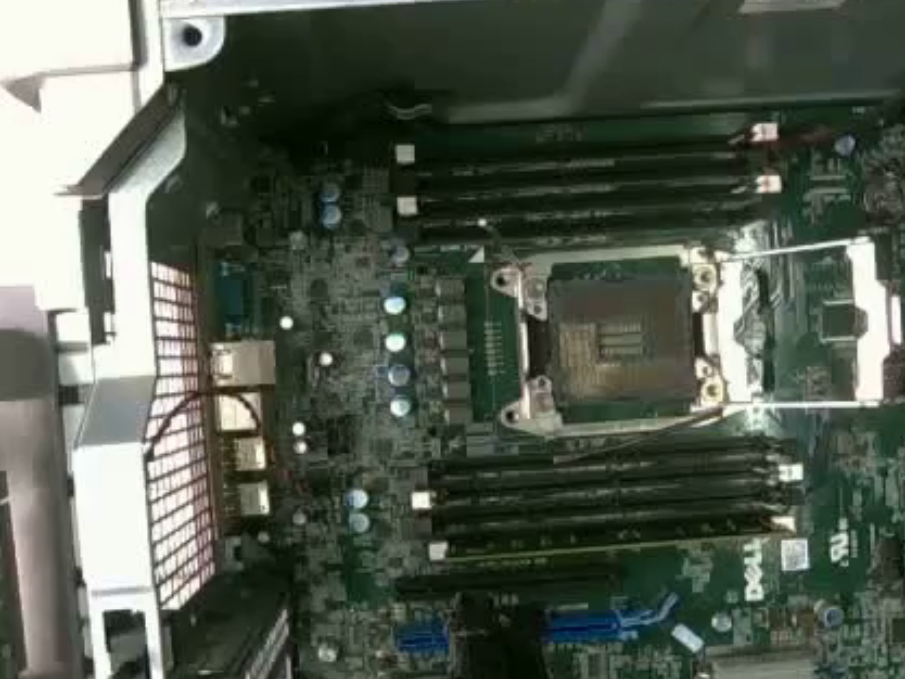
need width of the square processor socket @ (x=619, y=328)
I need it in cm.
approximately 5.7 cm
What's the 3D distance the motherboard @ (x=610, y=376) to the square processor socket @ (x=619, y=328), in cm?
approximately 2.0 cm
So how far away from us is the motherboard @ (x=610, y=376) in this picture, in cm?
approximately 35.2 cm
